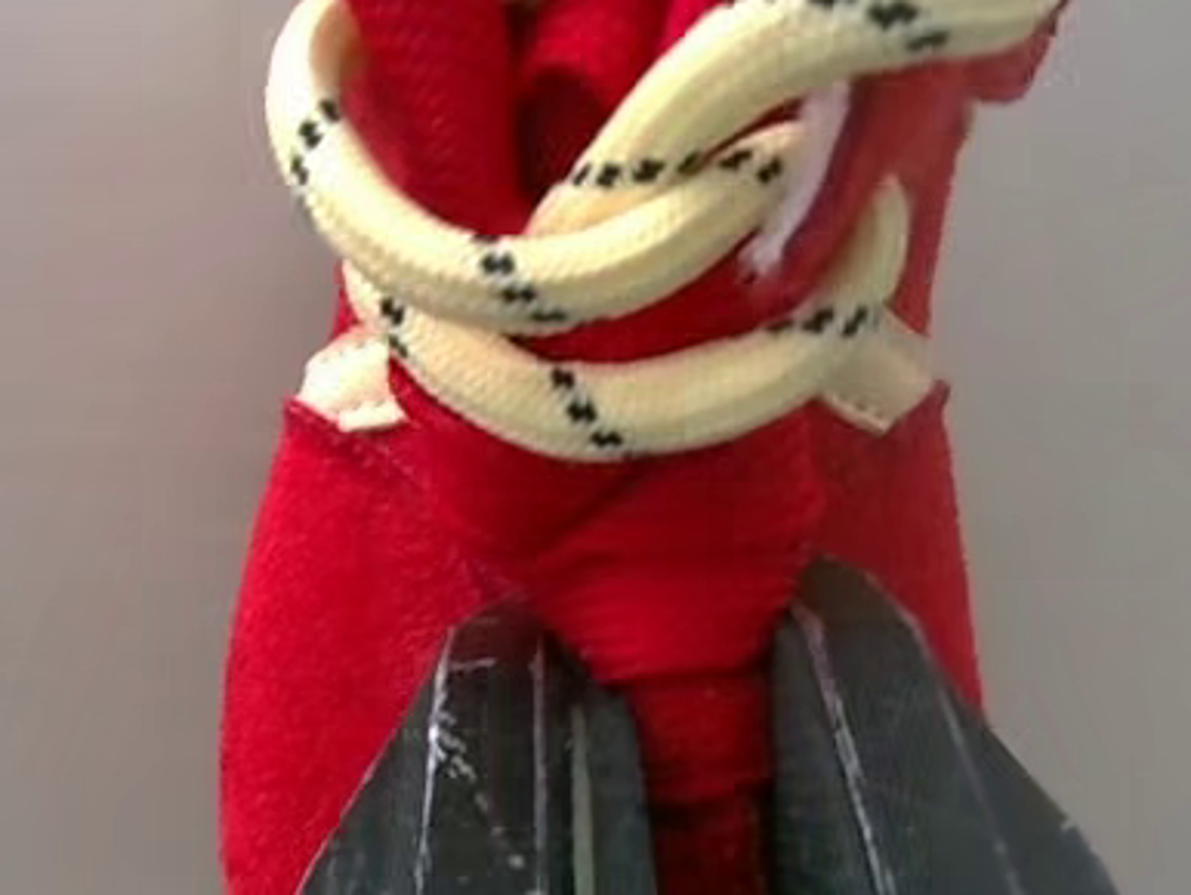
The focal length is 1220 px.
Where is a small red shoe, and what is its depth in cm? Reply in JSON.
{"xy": [637, 60], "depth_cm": 6.9}
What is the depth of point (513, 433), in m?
0.069
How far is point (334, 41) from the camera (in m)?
0.070
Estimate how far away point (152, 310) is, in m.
0.125
